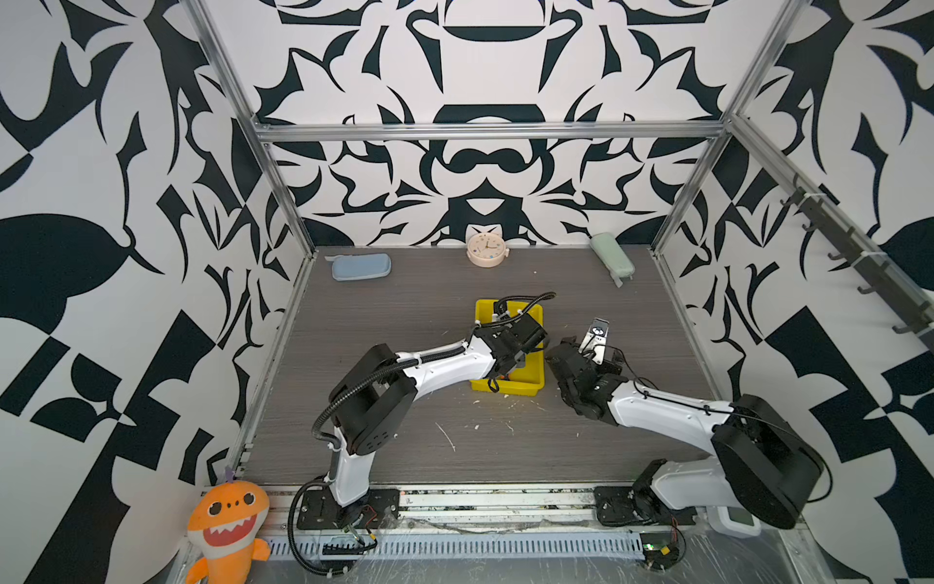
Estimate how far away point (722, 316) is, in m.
0.97
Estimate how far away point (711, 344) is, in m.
1.02
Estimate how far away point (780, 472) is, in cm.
42.8
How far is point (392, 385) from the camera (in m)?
0.48
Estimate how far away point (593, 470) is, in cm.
80.5
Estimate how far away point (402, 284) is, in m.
1.15
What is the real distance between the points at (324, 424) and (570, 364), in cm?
43.4
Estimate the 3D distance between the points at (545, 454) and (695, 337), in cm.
59.5
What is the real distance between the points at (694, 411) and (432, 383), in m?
0.37
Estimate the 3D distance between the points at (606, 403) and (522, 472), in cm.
30.8
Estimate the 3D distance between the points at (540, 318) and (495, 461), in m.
0.37
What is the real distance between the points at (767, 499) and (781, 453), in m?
0.07
